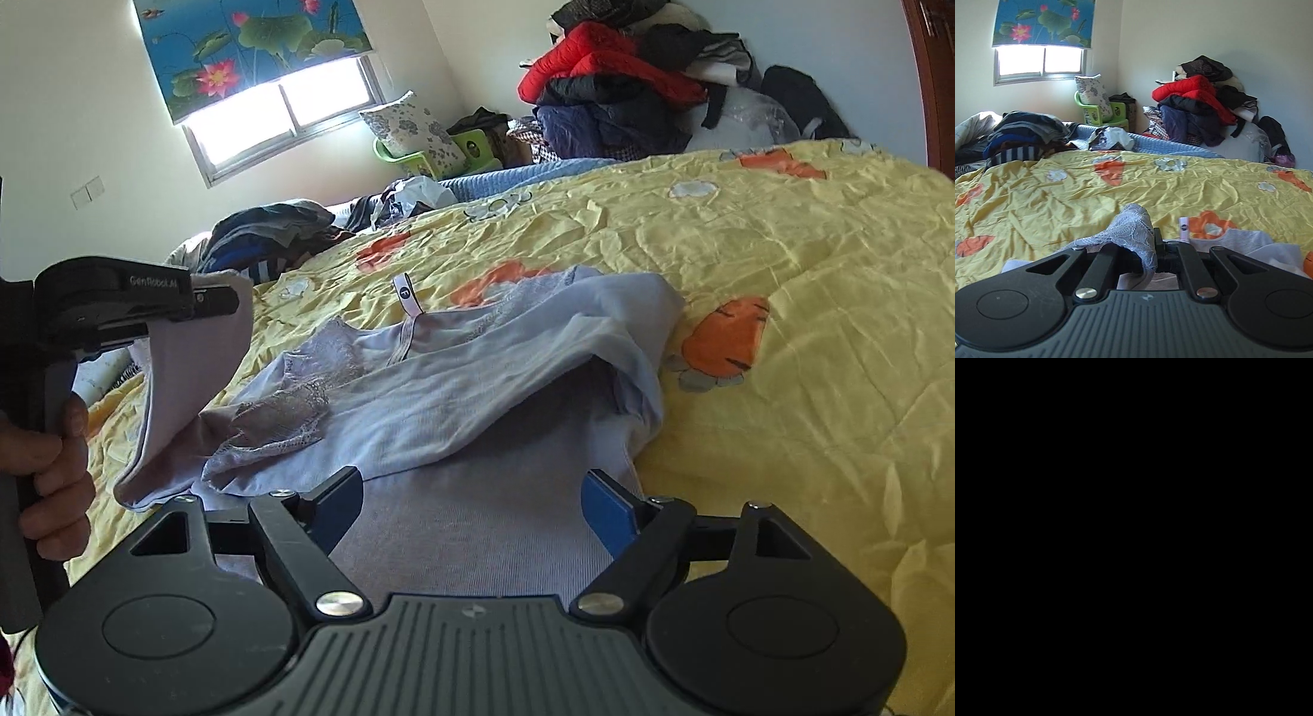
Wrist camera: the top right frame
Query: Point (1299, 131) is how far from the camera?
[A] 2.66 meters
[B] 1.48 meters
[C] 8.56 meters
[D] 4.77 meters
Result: B
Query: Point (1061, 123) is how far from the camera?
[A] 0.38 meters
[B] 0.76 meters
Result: B
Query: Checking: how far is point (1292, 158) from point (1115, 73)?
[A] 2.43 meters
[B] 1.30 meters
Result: A
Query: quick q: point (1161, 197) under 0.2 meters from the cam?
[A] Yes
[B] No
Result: B
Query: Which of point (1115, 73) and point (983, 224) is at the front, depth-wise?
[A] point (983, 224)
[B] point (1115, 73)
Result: A
